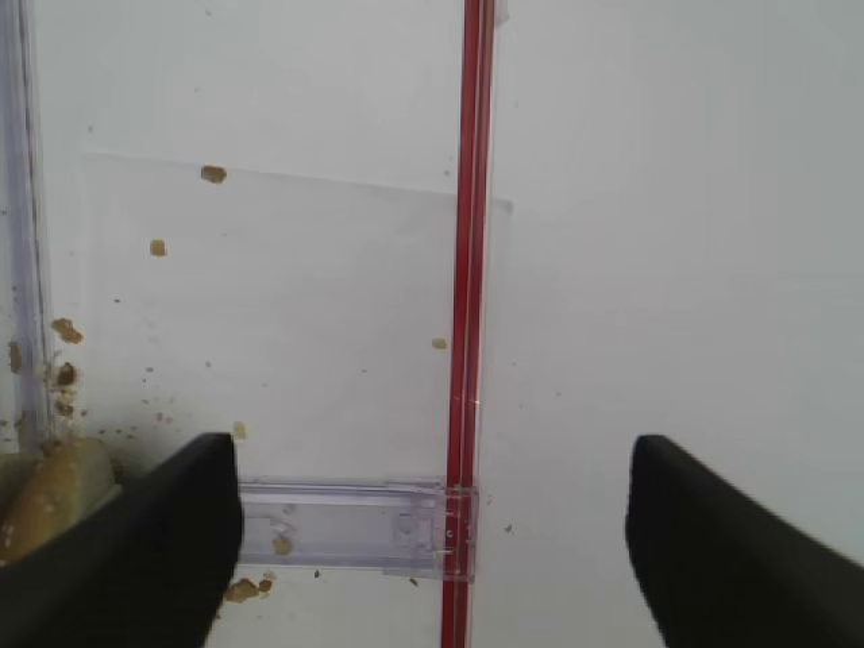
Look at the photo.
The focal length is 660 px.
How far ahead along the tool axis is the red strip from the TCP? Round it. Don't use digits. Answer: fifteen centimetres
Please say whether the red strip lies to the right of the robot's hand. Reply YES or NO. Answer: YES
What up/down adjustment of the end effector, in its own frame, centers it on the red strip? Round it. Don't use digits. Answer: up by six centimetres
